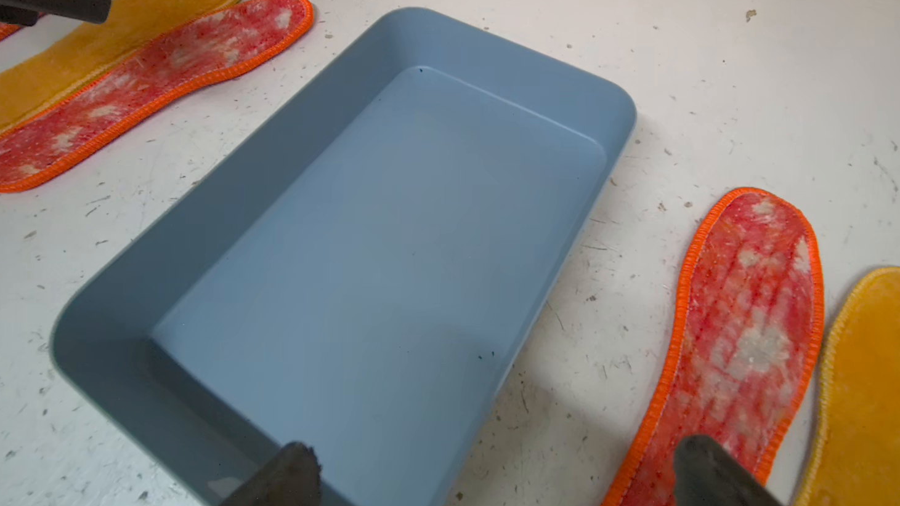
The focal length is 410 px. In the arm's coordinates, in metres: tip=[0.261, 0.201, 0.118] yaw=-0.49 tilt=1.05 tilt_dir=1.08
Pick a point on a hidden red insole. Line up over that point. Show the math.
Hidden red insole: pixel (745, 345)
Spot straight below the gripper: (489, 495)
Gap right in the image ≈ 0.133 m
Gap up in the image ≈ 0.064 m
Image right, in the arm's axes = (cos(yaw), sin(yaw)) = (cos(-0.49), sin(-0.49)) = (0.882, -0.471)
Image up, in the arm's axes = (-sin(yaw), cos(yaw)) = (0.471, 0.882)
Move = gap right · image right + gap up · image up = 0.133 · (0.882, -0.471) + 0.064 · (0.471, 0.882) = (0.147, -0.006) m
New position = tip + move = (0.261, 0.201) + (0.147, -0.006) = (0.408, 0.195) m
Distance to move = √(0.147² + (-0.006)²) = 0.147 m
Already lined up (within 0.02 m)? 0.147 ≥ 0.02, so no
